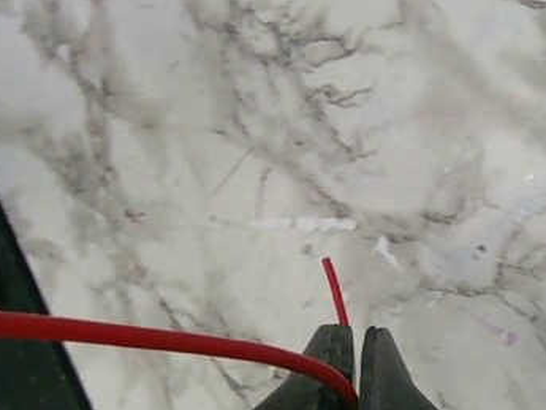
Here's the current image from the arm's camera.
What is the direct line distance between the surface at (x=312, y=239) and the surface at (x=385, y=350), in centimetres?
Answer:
20.1
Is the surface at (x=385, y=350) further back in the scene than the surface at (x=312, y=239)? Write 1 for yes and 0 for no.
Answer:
0
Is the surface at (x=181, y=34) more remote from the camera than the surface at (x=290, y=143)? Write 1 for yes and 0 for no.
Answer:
1
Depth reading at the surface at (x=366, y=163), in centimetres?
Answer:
31.6
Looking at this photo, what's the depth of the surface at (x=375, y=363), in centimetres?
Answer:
11.3
